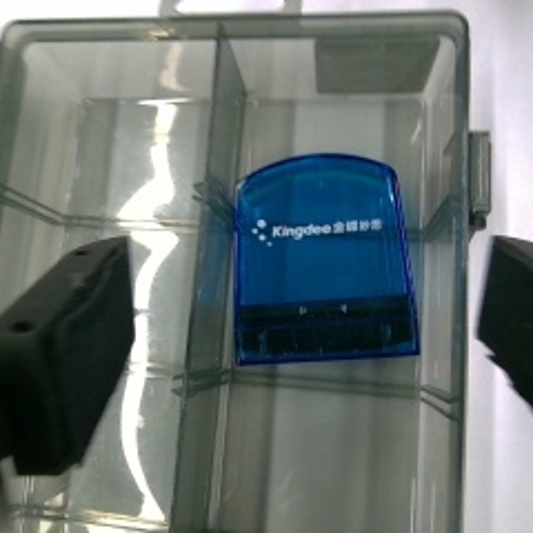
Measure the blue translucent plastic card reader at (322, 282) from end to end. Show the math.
Physical span ≈ 5.8 cm
Edge pixels: (315, 154), (327, 357)
Apparent span = √((327 - 315)² + (357 - 154)²) = 203 px
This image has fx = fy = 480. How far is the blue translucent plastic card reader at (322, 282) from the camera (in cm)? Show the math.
Distance from the camera = focal length × physical span / apparent span = 480 × 5.8 / 203 = 13.7 cm
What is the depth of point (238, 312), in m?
0.135
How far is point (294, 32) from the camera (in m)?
0.130
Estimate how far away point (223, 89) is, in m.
0.139
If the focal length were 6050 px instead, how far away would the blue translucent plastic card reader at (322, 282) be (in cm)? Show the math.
Distance from the camera = focal length × physical span / apparent span = 6050 × 5.8 / 203 = 172.9 cm
